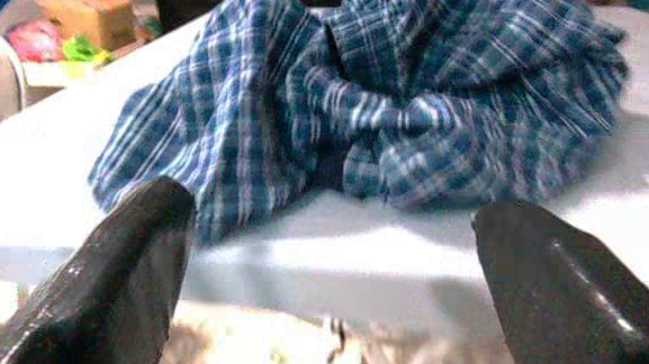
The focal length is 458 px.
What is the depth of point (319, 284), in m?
0.205
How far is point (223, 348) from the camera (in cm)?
109.2
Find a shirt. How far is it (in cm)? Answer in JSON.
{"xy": [389, 69], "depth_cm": 24.4}
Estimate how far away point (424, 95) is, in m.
0.224
